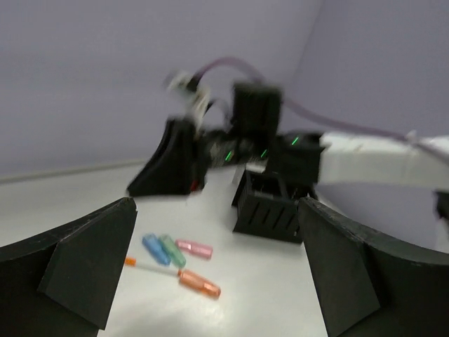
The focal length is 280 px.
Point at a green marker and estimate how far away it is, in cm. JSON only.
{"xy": [178, 260], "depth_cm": 57.0}
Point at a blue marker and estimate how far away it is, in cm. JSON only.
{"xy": [150, 240], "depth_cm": 58.3}
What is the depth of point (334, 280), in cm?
10.3
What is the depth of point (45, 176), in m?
0.671
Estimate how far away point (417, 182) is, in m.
0.358
